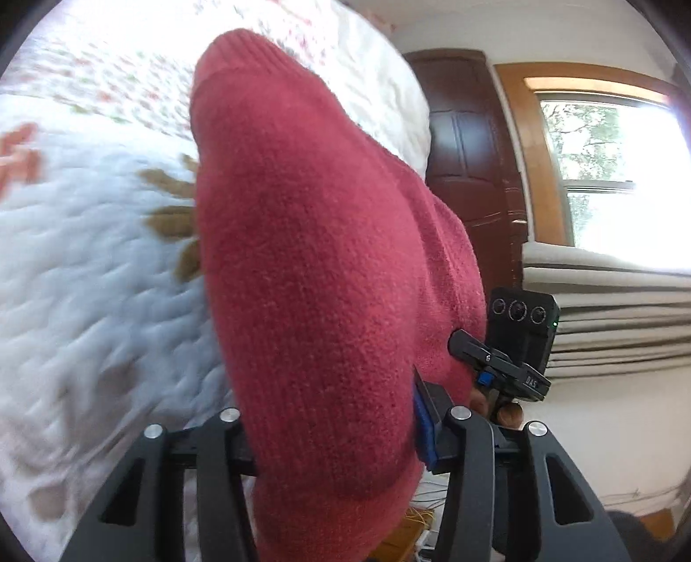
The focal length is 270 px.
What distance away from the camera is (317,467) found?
0.206 feet

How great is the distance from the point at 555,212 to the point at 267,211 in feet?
4.18

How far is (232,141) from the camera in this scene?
0.07 metres

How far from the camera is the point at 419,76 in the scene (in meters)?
1.15

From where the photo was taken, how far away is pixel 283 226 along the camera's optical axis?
68 millimetres

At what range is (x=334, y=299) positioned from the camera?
68 mm

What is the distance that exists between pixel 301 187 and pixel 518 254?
106.5cm

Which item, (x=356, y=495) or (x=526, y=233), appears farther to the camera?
(x=526, y=233)

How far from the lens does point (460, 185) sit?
101.0cm

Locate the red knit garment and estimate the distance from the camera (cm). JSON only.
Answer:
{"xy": [310, 279], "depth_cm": 6.7}

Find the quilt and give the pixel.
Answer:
(80, 279)

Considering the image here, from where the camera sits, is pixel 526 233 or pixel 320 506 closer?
pixel 320 506

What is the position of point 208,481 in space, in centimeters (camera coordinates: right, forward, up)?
(-3.3, 4.5, -4.8)

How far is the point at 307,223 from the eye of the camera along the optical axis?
0.07m

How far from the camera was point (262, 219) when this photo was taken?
0.07 metres

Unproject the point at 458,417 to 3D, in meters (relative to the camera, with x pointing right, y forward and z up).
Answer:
(0.035, 0.071, -0.042)
